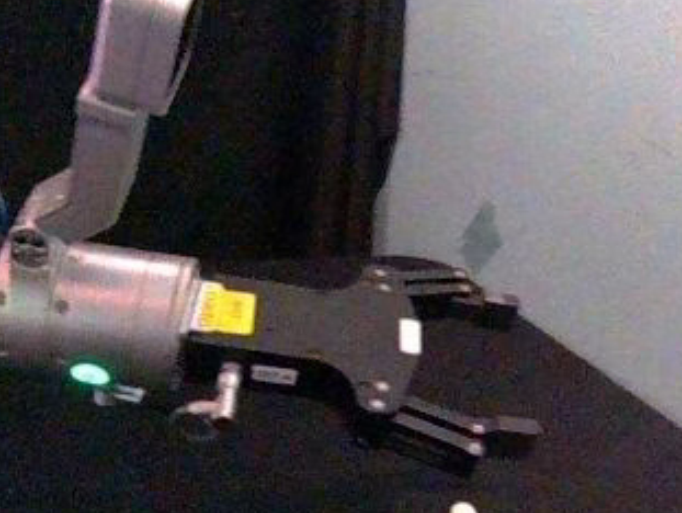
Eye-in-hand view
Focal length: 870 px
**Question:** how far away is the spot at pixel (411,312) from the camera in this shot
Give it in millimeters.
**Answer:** about 380 millimeters

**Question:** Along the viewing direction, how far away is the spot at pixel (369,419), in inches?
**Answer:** about 13.3 inches

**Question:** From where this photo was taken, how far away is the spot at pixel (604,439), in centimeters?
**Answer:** about 56.4 centimeters

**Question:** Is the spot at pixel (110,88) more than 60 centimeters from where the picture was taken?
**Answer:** no

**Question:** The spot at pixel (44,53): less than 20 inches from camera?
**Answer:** no

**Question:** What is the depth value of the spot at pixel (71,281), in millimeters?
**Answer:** about 346 millimeters

